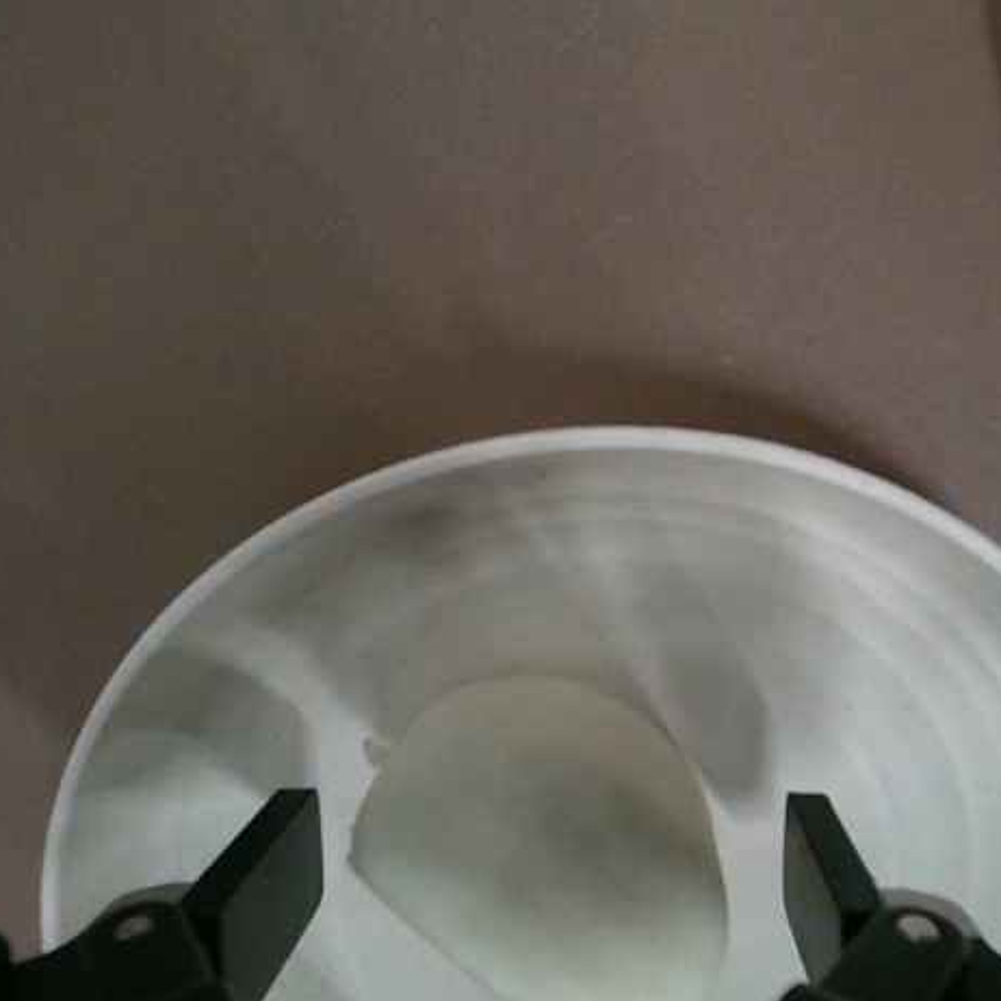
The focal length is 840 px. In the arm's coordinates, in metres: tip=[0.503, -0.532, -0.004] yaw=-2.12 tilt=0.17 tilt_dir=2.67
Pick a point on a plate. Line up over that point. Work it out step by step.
Plate: pixel (826, 638)
Spot straight below the gripper: (552, 846)
Error right in the image ≈ 0.050 m
Error up in the image ≈ 0.045 m
Image right, in the arm's axes = (cos(yaw), sin(yaw)) = (cos(-2.12), sin(-2.12)) = (-0.522, -0.853)
Image up, in the arm's axes = (-sin(yaw), cos(yaw)) = (0.853, -0.522)
Move = error right · image right + error up · image up = 0.050 · (-0.522, -0.853) + 0.045 · (0.853, -0.522) = (0.012, -0.066) m
Target = tip + move = (0.503, -0.532) + (0.012, -0.066) = (0.515, -0.598) m
Length of the move = √(0.012² + (-0.066)²) = 0.067 m
Lined up before moving (within 0.02 m)? 0.067 ≥ 0.02, so no
